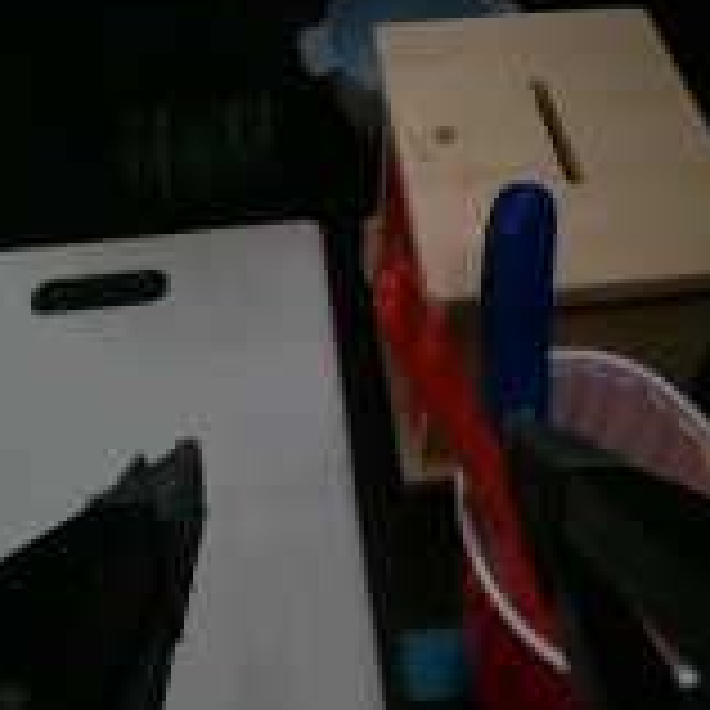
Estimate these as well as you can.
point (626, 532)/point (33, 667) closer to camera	point (33, 667)
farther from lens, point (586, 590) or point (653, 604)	point (586, 590)
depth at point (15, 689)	7.0 cm
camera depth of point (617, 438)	29.1 cm
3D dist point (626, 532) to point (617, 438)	20.3 cm
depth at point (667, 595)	9.1 cm
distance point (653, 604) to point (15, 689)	7.8 cm
